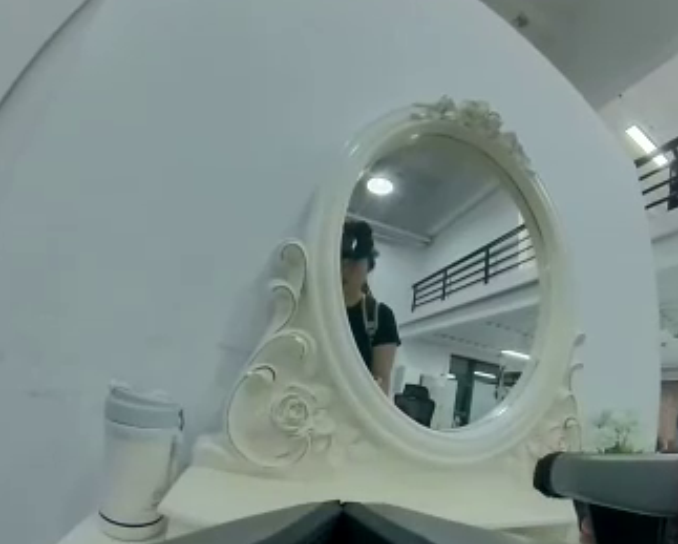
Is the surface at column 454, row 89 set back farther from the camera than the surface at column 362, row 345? Yes.
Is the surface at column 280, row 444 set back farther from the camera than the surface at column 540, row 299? No.
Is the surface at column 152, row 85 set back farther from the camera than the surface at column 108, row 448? Yes.
